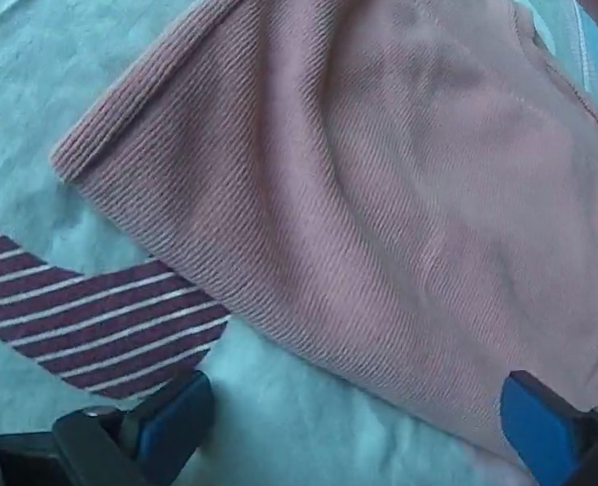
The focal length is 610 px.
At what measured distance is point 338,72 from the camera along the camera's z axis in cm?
22.5

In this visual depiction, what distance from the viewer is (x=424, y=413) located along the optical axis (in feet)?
0.608

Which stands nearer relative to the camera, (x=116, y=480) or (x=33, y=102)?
(x=116, y=480)

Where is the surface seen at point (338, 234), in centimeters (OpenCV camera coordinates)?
(1.2, -0.3, 19.2)

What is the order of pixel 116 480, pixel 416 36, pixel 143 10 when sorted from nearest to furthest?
pixel 116 480 → pixel 143 10 → pixel 416 36

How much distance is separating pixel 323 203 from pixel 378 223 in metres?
0.025

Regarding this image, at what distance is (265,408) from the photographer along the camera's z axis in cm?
15.8

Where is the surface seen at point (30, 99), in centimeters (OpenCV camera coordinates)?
(-7.3, -3.8, 14.9)

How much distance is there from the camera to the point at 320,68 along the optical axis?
0.210 m

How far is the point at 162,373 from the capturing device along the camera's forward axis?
0.144m

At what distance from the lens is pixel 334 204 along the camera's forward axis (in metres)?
0.196

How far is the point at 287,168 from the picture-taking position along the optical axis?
0.624 ft

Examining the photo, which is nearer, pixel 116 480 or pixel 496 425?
pixel 116 480

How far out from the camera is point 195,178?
0.547 ft

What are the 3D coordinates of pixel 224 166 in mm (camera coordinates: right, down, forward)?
(-22, -22, 173)

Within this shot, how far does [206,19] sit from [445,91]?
0.443ft

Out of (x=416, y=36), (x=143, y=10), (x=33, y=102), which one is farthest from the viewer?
(x=416, y=36)

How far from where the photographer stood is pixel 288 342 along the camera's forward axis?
166mm

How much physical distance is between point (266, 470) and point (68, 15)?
143 millimetres

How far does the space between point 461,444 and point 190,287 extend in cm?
10.5

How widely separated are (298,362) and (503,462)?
0.089 meters

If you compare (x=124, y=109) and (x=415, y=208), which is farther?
(x=415, y=208)

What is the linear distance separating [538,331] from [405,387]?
0.078 meters
